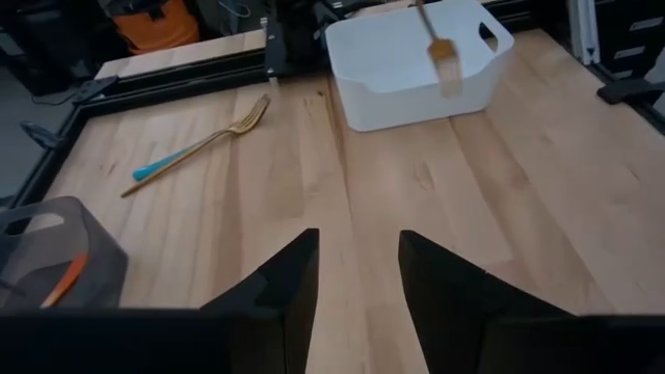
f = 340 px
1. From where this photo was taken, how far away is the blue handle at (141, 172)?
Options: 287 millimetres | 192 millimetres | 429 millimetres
429 millimetres
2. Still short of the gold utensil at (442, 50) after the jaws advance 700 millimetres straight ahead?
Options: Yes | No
No
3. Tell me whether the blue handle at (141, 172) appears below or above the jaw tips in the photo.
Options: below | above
above
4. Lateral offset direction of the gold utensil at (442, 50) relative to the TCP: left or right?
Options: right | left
right
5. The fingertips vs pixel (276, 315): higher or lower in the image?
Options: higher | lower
higher
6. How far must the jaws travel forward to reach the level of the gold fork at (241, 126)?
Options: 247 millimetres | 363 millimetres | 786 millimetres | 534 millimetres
363 millimetres
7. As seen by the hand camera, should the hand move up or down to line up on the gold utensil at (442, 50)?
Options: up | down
up
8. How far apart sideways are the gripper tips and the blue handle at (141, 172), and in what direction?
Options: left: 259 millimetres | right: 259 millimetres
left: 259 millimetres
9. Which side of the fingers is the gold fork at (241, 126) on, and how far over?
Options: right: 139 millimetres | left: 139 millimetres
left: 139 millimetres
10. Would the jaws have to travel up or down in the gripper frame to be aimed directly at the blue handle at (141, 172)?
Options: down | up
down
